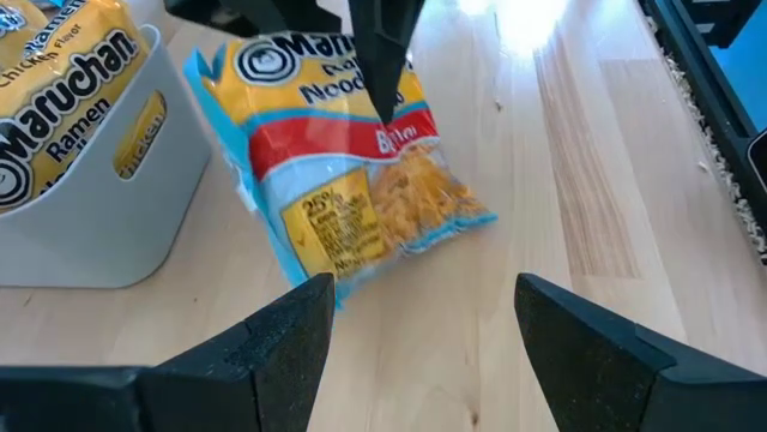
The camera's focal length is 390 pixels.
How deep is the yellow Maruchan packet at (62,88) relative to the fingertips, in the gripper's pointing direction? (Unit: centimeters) 7.6
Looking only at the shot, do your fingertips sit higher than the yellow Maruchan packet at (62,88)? no
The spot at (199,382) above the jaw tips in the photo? no
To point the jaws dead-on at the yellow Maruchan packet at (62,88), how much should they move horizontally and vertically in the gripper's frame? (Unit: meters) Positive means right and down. [-0.149, -0.052]
